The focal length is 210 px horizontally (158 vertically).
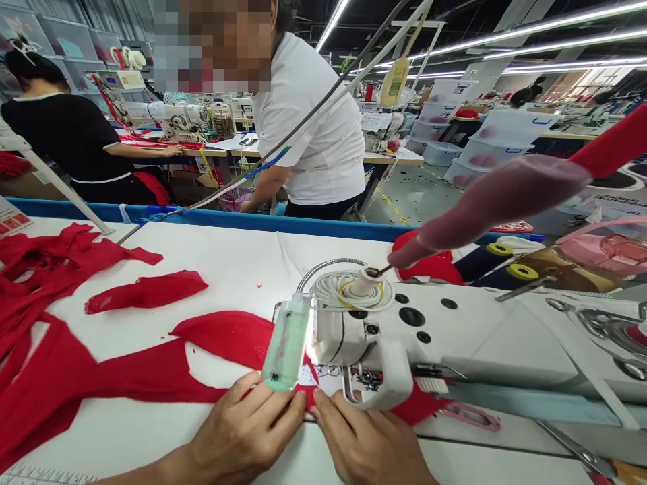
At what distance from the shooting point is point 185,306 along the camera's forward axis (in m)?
0.323

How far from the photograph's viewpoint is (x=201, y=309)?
328 mm

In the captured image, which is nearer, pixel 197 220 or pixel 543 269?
pixel 543 269

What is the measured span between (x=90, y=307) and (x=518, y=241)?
0.904 meters

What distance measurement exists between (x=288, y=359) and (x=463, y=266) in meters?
0.450

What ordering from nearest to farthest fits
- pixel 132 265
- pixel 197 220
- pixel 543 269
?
pixel 132 265 < pixel 543 269 < pixel 197 220

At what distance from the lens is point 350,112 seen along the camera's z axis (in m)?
0.559

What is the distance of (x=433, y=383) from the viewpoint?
14.1 cm

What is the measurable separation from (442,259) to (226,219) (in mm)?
573

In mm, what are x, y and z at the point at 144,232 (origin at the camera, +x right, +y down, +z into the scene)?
(-455, -35, 463)

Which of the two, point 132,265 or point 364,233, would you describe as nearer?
point 132,265

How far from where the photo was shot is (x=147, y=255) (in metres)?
0.389

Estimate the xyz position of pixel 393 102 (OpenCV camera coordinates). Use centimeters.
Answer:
(38.6, -107.7, 132.0)

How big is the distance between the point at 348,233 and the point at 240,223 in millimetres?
346

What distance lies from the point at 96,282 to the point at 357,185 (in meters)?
0.767

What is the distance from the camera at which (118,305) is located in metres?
0.276

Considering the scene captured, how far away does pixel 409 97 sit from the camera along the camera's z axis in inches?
51.94

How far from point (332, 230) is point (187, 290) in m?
0.457

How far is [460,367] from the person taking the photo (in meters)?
0.153

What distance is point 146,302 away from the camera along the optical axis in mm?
291

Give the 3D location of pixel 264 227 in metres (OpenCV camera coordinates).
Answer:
(-0.192, -0.067, 0.662)

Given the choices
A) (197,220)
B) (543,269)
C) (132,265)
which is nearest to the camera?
(132,265)
